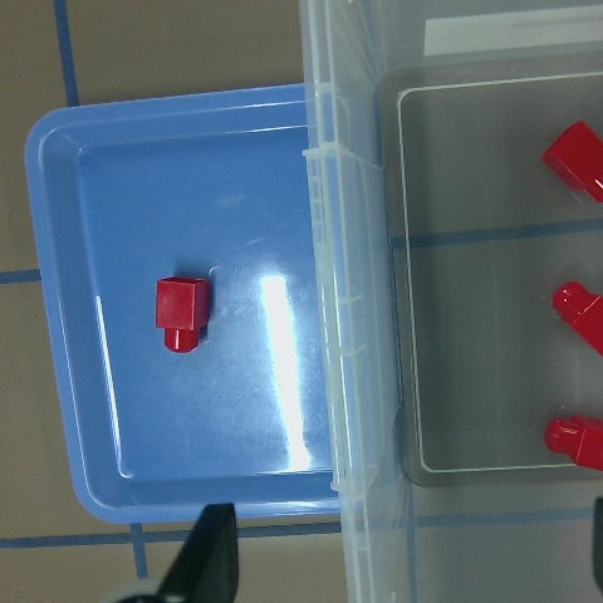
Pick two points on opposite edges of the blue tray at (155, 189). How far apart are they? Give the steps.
Real span ≈ 33.7 cm
Edge pixels: (163, 99), (195, 514)
Apparent span = √((195 − 163)² + (514 − 99)²) = 416 px
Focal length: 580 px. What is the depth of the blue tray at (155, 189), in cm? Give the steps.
Distance from the camera = focal length × real span ÷ apparent span = 580 × 33.7 ÷ 416 = 47.0 cm
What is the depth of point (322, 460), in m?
0.495
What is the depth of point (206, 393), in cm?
49.4
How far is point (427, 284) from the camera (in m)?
0.465
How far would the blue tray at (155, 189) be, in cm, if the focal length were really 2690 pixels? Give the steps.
Distance from the camera = focal length × real span ÷ apparent span = 2690 × 33.7 ÷ 416 = 217.9 cm
